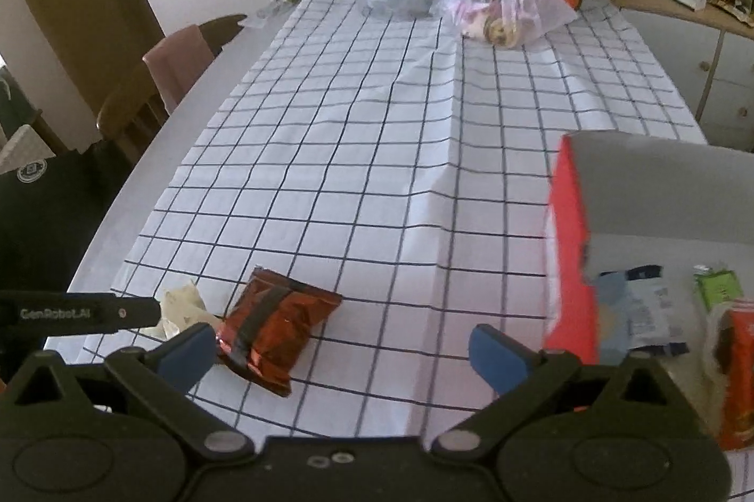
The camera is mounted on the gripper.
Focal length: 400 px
> Horizontal direction for moving the checked cloth at <406, 128> to the red box at <574, 261>? (left/right)
right
> If the robot picked up the red foil packet, which horizontal direction would it need to carry it to reach the checked cloth at <406, 128>?
right
> Where is the checked cloth at <406, 128> vertically in the frame compared to the red foil packet, up or down?
up
> Is the red foil packet narrower than 9.3 cm or not? Answer yes or no.
yes
> In image coordinates, must the checked cloth at <406, 128> move up or down to reach the red box at <574, 261>?
down
> The checked cloth at <406, 128> is staying where it is; to get the red foil packet there, must it go farther from the camera or closer to it?
farther
> If the red box at <574, 261> were pushed to the checked cloth at <406, 128>, would it move closer to the viewer or farther from the viewer?
farther
